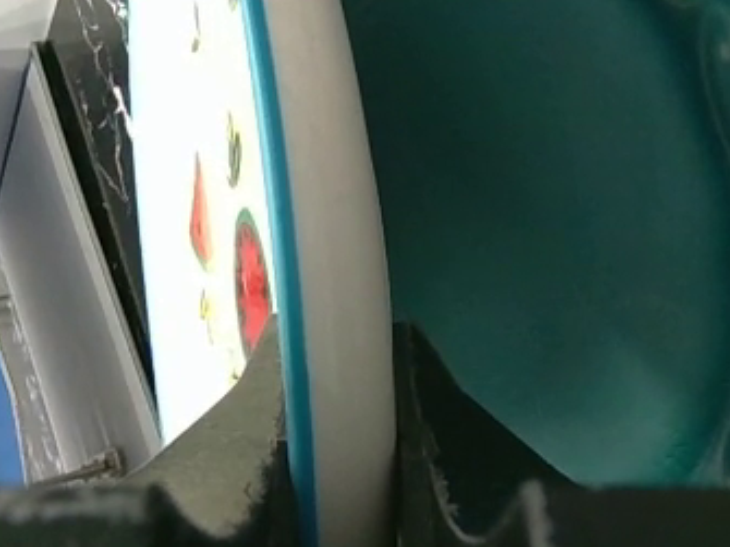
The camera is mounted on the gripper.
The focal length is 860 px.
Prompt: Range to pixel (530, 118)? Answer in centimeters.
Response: 15.9 cm.

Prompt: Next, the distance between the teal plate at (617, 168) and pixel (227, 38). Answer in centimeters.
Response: 9.6 cm.

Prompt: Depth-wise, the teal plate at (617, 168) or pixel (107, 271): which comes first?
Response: The teal plate at (617, 168).

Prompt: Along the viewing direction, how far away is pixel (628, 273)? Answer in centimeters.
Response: 14.8 cm.

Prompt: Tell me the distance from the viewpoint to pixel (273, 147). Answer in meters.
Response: 0.088 m.

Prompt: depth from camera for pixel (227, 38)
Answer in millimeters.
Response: 192 mm.

